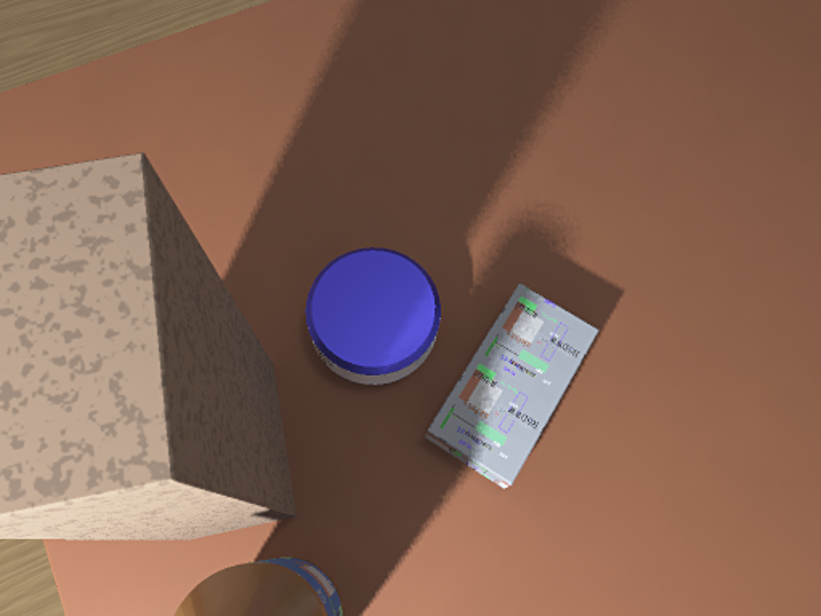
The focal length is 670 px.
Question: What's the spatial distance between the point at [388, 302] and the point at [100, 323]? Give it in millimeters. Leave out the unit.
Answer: 248

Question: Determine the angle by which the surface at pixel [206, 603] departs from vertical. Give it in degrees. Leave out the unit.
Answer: 31

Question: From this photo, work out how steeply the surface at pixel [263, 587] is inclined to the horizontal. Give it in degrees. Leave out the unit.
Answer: 59

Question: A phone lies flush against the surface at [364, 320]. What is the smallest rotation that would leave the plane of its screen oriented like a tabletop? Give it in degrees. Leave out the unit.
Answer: 0

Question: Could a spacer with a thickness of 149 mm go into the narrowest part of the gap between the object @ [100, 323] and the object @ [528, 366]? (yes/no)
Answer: no

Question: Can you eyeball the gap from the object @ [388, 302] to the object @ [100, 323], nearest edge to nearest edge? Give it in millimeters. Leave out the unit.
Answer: 29

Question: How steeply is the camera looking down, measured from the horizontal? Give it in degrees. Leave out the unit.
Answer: 71

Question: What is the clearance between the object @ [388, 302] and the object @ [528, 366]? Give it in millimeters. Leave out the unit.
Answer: 26

